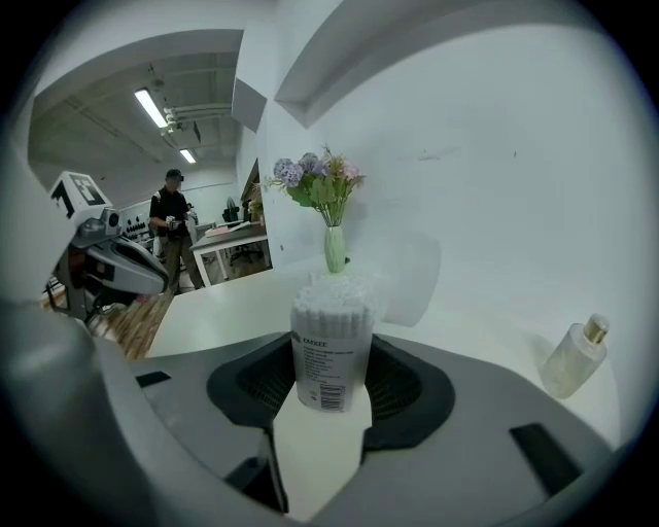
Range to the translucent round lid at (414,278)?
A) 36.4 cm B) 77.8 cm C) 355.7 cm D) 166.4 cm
A) 36.4 cm
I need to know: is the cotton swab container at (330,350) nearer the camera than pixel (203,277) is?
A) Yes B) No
A) Yes
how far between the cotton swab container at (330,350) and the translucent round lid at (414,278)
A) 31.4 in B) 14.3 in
B) 14.3 in
